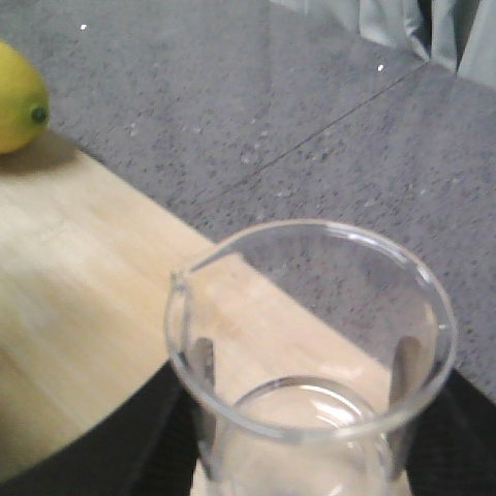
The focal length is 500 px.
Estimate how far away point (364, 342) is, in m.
0.113
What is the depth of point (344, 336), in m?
0.114
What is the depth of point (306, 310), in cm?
11.2
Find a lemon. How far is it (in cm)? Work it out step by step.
Pixel: (10, 90)
Edges: (11, 48), (11, 151)
Span in pixels = 151 - 48 = 103 px
Actual span ≈ 5.0 cm
Distance from the camera = focal length × actual span / span in pixels = 500 × 5.0 / 103 = 24.3 cm
